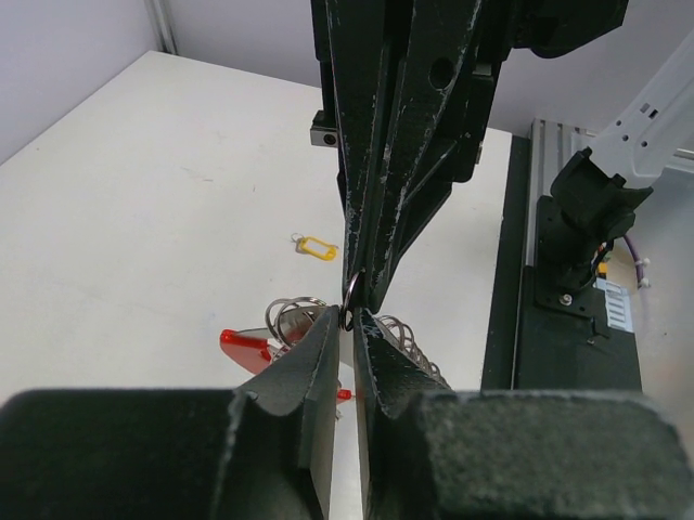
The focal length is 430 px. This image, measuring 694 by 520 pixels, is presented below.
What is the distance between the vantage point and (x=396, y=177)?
5.68 inches

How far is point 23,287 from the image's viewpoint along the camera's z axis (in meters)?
0.479

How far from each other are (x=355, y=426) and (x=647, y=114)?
0.410 metres

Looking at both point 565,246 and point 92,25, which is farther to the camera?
point 92,25

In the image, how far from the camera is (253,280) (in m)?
0.510

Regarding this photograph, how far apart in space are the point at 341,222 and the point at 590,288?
32.9 cm

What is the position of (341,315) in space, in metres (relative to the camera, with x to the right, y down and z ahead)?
(-0.003, 0.017, 0.148)

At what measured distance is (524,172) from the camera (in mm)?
670

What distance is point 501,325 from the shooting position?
50.1 cm

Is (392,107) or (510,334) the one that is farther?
(510,334)

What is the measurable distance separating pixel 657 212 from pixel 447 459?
76.3cm

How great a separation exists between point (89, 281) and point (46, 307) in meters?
0.050

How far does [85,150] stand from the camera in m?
0.623

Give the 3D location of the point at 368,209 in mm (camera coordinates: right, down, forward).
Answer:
(7, -20, 147)

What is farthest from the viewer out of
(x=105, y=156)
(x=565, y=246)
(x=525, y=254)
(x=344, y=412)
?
(x=105, y=156)

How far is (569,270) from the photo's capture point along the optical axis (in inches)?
20.96

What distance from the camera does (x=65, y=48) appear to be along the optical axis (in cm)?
62.8
